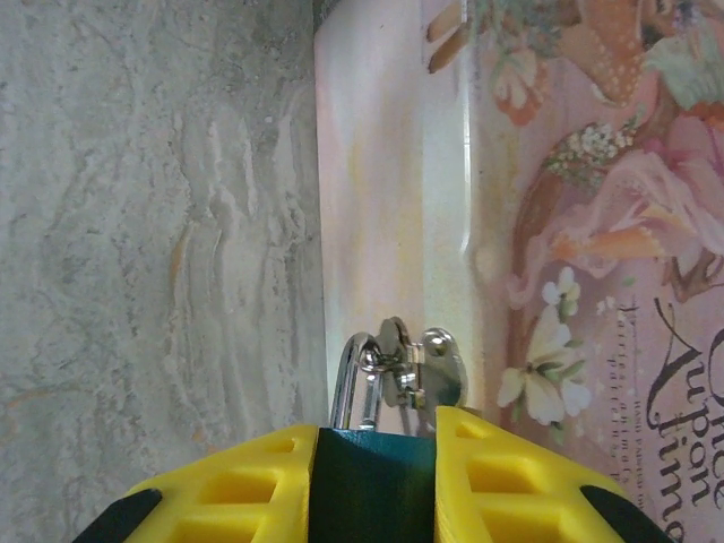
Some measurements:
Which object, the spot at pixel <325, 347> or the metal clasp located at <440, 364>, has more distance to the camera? the spot at pixel <325, 347>
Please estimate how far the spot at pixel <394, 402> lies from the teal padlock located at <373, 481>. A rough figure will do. approximately 3 cm
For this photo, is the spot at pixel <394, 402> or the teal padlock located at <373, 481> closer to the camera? the teal padlock located at <373, 481>
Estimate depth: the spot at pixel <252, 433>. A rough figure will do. approximately 15 cm
